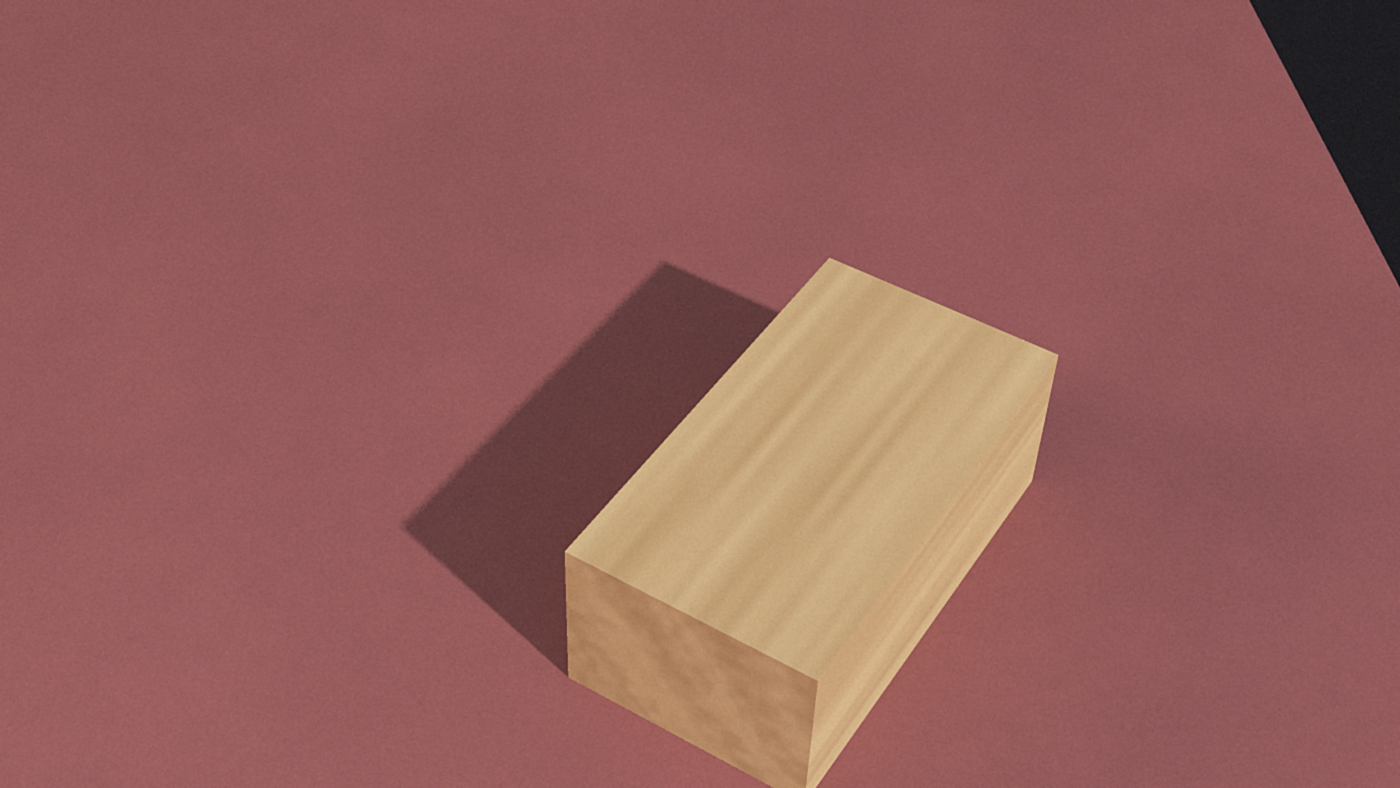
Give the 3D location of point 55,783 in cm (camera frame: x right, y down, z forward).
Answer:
(-8.0, 4.8, 25.3)

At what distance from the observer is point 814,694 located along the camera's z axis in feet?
0.782

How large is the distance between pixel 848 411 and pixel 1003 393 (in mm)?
21

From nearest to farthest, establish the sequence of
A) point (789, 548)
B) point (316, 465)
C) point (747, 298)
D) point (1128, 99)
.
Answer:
1. point (789, 548)
2. point (316, 465)
3. point (747, 298)
4. point (1128, 99)

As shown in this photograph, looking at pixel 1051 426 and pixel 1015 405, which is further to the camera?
pixel 1051 426

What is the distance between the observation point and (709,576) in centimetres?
24.7

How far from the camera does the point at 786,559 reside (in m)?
0.249

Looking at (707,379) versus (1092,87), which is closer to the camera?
(707,379)

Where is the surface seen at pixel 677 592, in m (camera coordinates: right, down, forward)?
(-0.003, 0.024, 0.245)

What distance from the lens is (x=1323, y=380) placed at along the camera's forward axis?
31.0cm

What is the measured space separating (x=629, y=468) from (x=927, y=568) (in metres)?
0.052

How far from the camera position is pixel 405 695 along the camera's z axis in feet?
0.867

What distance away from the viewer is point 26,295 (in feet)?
1.036

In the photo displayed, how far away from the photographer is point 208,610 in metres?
0.273

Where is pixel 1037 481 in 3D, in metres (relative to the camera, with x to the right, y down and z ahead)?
(0.048, 0.013, 0.294)

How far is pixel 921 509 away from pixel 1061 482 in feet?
0.149

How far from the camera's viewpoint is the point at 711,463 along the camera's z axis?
26.0cm

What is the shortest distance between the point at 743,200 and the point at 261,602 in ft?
0.357

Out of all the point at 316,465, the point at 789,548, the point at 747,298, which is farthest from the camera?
the point at 747,298

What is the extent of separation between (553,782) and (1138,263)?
0.440 ft

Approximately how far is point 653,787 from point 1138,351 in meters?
0.109

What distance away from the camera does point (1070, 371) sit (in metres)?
0.310
